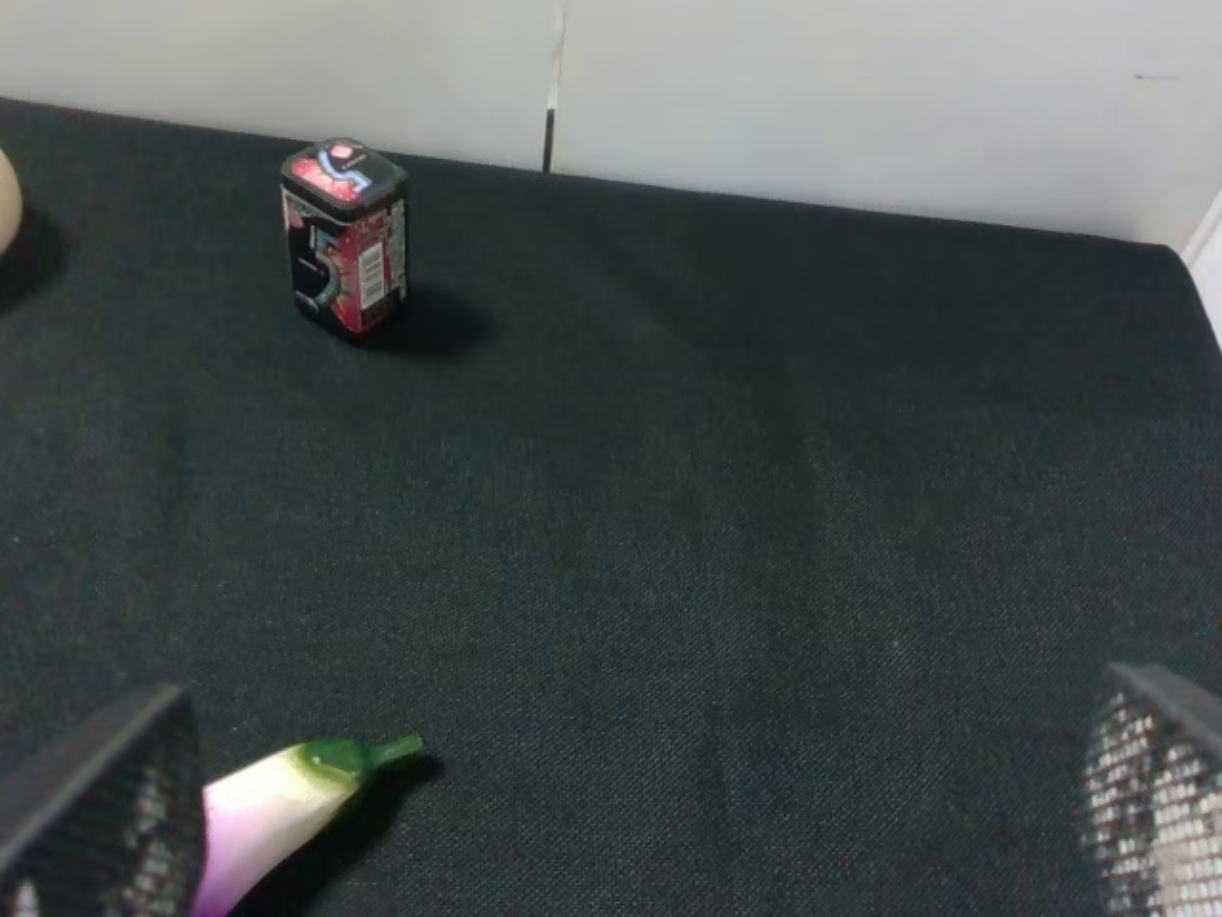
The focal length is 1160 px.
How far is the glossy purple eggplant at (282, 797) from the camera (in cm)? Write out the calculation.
True size: about 2.9 cm
Opposite edges: (254, 763), (314, 835)
Apparent size = sqrt((314 - 254)^2 + (835 - 763)^2) = 94 px
Depth = focal length * true size / apparent size = 1160 * 2.9 / 94 = 35.8 cm
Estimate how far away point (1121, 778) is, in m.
0.107
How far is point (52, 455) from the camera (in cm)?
47.5
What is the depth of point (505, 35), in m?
0.618
